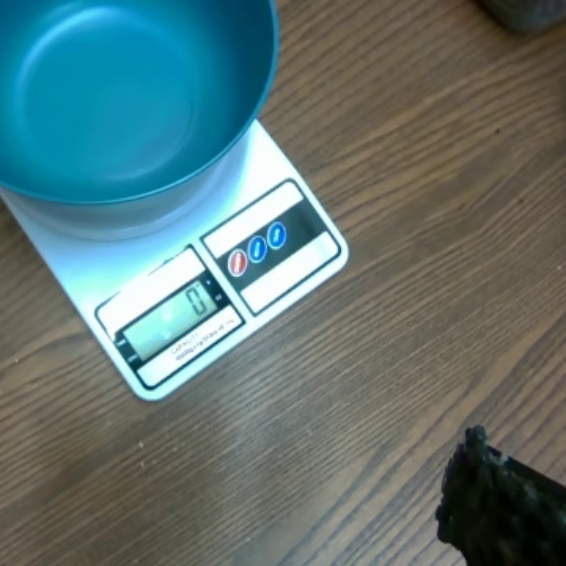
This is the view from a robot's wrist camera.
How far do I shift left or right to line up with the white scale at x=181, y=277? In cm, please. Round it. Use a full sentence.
The side offset from the fingertips to the white scale works out to 2cm to the left.
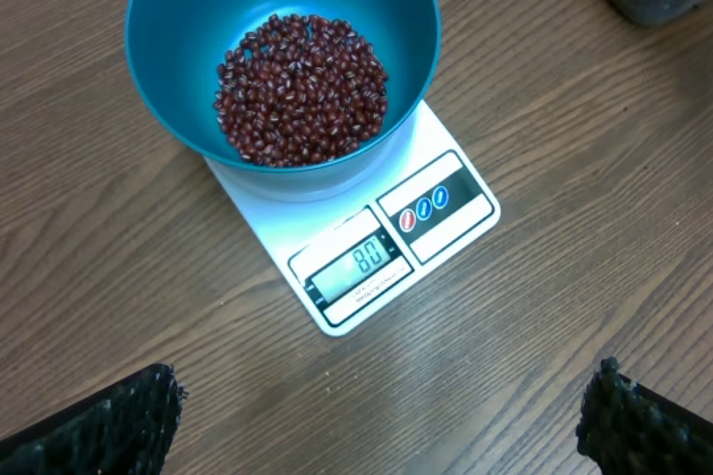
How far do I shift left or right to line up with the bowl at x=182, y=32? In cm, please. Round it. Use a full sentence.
The side offset from the fingertips to the bowl works out to 13cm to the left.
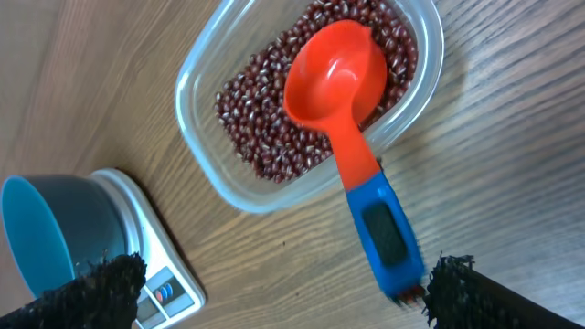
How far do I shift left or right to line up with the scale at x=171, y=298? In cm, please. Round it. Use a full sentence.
The side offset from the fingertips to the scale works out to 15cm to the left.
